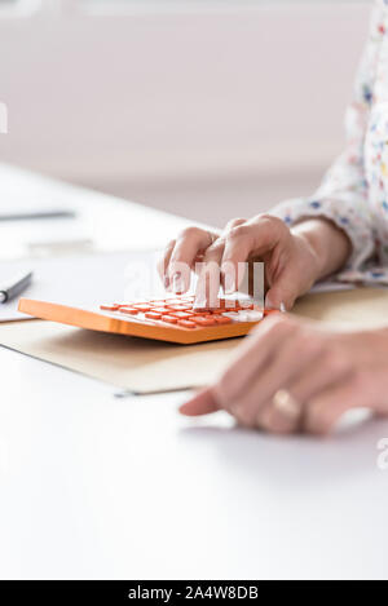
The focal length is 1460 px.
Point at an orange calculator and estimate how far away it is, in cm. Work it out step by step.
Pixel: (157, 319)
Opposite edges: (20, 309), (260, 319)
Size in the image = √((260 − 20)² + (319 − 309)²) = 240 px
Actual size ≈ 18.0 cm
Distance from the camera = focal length × actual size / size in the image = 1460 × 18.0 / 240 = 109.5 cm
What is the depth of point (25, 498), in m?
0.829
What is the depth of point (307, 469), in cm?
84.7
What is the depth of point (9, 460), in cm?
87.4
